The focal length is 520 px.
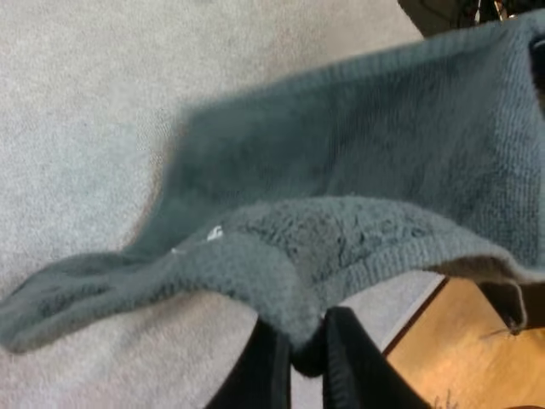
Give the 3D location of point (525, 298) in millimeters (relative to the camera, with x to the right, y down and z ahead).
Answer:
(255, 90, 553)

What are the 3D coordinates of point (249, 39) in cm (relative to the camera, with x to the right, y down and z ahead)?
(-3.3, -17.0, 50.7)

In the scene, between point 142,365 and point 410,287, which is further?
point 410,287

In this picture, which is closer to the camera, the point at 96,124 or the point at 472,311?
the point at 96,124

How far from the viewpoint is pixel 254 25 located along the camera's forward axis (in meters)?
0.52

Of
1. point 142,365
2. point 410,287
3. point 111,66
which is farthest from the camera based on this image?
point 410,287

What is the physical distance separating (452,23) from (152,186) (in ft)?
2.90

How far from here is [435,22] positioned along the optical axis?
1060 millimetres

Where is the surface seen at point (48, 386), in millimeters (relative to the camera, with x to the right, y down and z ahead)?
(-157, 115, 347)

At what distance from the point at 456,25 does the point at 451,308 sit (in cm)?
76.3

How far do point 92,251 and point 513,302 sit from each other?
0.42 m

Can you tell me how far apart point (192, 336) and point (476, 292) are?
12.09 inches

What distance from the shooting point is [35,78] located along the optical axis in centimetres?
40.3

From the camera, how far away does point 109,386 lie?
36.4cm

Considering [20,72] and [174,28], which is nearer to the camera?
[20,72]

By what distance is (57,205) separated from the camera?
0.38m

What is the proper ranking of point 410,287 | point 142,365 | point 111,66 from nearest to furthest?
point 142,365, point 111,66, point 410,287

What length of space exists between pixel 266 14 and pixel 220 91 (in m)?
0.11

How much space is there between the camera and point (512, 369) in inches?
21.01

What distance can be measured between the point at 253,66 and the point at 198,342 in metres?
0.26

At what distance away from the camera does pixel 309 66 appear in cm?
53.3

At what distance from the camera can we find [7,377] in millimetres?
338

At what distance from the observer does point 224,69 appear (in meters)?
0.48
